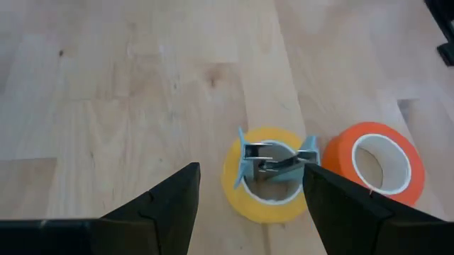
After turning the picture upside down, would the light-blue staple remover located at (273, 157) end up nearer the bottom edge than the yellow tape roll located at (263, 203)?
yes

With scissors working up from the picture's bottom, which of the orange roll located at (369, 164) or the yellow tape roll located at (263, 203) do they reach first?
the yellow tape roll

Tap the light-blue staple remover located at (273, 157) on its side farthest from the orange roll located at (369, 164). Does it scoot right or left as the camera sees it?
right

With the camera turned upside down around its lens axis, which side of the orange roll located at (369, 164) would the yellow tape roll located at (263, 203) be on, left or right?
right

